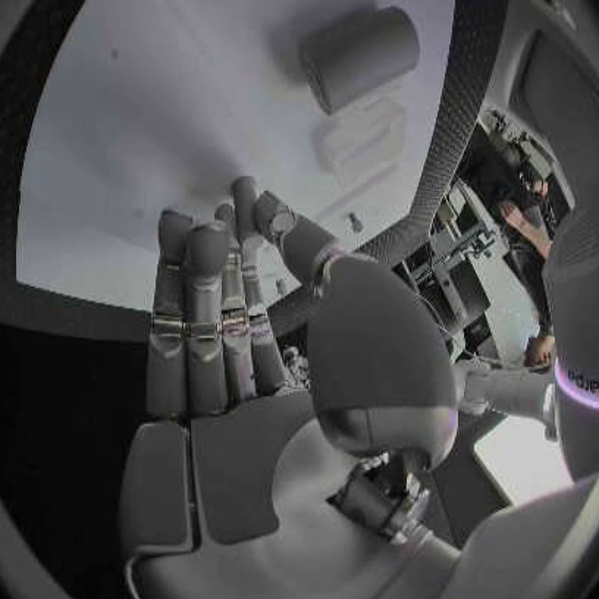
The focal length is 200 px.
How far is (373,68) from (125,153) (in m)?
0.134

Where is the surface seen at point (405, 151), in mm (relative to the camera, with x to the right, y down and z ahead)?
(118, -125, 171)

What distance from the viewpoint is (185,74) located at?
0.186ft

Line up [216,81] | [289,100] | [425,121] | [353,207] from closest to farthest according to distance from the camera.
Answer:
[216,81]
[289,100]
[425,121]
[353,207]

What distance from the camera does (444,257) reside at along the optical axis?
1.085m

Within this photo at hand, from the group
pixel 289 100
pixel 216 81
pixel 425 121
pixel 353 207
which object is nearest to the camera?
pixel 216 81

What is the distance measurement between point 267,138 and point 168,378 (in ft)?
0.406

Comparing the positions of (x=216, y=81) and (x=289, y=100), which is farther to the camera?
(x=289, y=100)

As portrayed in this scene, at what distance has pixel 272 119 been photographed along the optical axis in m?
0.099

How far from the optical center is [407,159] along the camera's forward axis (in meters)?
0.183

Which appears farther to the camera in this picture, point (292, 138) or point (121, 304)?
point (121, 304)

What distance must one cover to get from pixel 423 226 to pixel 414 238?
0.054 metres

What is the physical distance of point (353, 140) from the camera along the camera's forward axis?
13.7 centimetres

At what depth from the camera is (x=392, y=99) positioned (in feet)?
0.366

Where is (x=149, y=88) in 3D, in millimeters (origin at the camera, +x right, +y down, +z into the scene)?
(-70, -77, 52)

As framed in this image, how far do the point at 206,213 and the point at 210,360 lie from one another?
0.326 ft

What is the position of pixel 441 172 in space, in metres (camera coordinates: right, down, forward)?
(0.239, -0.163, 0.249)

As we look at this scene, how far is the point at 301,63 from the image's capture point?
0.074 metres

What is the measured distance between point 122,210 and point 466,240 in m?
1.568

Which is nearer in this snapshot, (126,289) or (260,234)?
(260,234)

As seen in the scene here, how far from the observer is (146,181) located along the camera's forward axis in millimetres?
88

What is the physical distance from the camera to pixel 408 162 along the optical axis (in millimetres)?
189

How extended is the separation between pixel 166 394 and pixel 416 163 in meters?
0.292
